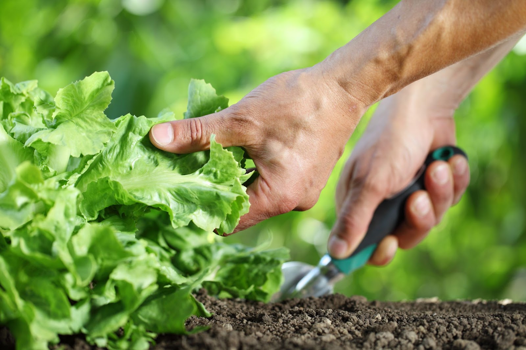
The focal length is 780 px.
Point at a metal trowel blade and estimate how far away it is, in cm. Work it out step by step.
Location: (297, 276)
Edges: (283, 282), (330, 281)
Apparent size = √((330 - 283)² + (282 - 281)²) = 47 px
True size ≈ 3.7 cm
Distance = focal length × true size / apparent size = 780 × 3.7 / 47 = 61.4 cm
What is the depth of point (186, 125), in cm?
46.5
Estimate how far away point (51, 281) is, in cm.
39.9
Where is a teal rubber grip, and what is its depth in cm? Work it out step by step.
Location: (391, 214)
Edges: (341, 272), (449, 145)
Apparent size = √((449 - 341)² + (272 - 145)²) = 167 px
True size ≈ 14.0 cm
Distance = focal length × true size / apparent size = 780 × 14.0 / 167 = 65.4 cm
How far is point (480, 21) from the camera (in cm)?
46.0
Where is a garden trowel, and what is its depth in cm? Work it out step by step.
Location: (375, 232)
Edges: (274, 300), (460, 149)
Apparent size = √((460 - 274)² + (300 - 149)²) = 240 px
True size ≈ 19.8 cm
Distance = focal length × true size / apparent size = 780 × 19.8 / 240 = 64.3 cm
